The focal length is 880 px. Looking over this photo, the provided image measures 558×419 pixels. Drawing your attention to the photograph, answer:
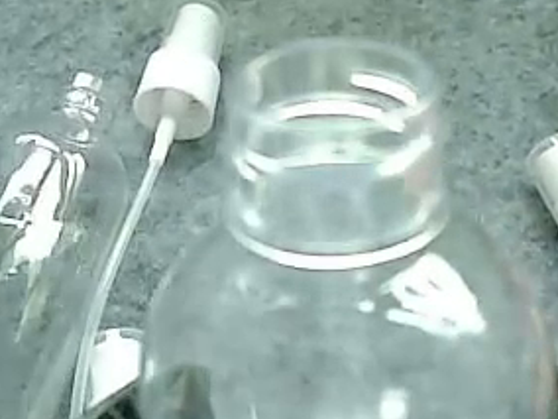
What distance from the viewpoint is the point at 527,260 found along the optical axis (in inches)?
9.10

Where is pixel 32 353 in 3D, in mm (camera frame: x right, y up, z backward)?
(-65, -38, -234)

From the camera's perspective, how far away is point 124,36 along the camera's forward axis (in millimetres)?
285

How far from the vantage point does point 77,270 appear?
244mm

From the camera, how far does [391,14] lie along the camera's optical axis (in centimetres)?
27.8

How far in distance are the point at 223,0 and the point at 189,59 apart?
0.149ft

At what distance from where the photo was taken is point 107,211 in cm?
25.3

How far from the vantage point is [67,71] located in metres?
0.280

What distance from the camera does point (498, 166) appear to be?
0.246m

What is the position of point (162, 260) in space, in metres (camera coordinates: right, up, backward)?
(-0.032, -0.014, -0.243)

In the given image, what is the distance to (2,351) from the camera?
0.235 metres

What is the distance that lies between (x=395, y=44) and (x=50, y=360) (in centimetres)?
13.7

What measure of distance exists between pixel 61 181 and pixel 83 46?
0.051 m

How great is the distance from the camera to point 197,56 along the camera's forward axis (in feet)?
0.831

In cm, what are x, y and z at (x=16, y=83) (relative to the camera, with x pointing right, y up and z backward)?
(-8.2, 3.9, -28.0)
